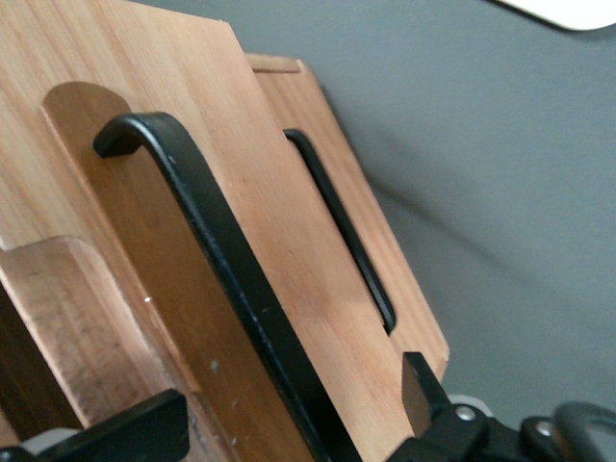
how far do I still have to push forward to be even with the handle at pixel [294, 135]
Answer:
Around 117mm to go.
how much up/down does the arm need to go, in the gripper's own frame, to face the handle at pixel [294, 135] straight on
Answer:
Target offset 106mm up.
